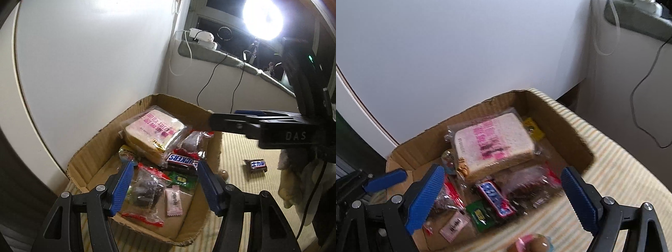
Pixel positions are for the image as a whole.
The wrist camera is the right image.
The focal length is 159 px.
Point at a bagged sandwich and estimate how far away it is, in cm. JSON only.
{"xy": [492, 144], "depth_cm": 21.2}
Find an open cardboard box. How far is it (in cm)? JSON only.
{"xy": [565, 126], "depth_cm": 19.5}
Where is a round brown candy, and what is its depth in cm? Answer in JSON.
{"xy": [535, 245], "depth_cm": 14.1}
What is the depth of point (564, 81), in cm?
46.5
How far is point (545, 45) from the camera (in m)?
0.336
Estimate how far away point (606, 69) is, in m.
0.414
